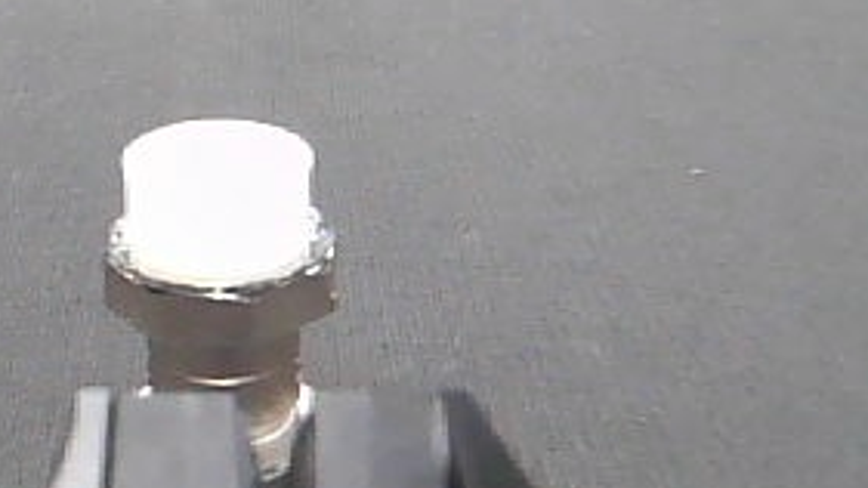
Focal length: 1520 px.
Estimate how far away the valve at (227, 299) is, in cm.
27.9
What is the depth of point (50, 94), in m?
0.641
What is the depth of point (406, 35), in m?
0.707
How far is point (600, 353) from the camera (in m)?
0.435
